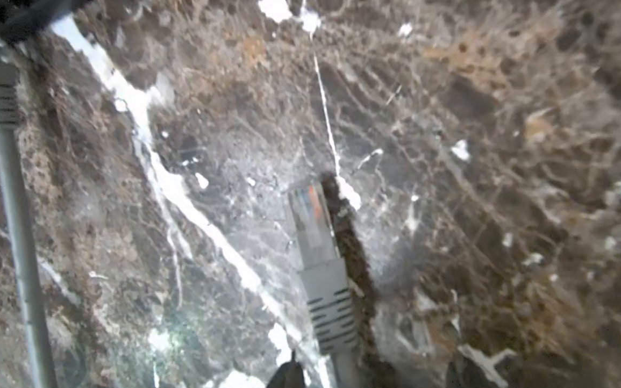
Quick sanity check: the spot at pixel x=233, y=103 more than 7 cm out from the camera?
Yep.
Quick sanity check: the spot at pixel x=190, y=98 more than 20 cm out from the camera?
Nope.
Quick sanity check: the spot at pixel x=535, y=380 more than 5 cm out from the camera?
Yep.
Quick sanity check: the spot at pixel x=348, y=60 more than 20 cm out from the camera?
Nope.
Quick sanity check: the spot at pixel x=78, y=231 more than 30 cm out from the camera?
Nope.
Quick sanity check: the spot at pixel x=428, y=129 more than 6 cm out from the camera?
Yep.
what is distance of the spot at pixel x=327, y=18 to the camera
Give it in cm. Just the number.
10.2
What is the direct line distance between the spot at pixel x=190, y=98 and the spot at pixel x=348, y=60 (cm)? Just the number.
5.7
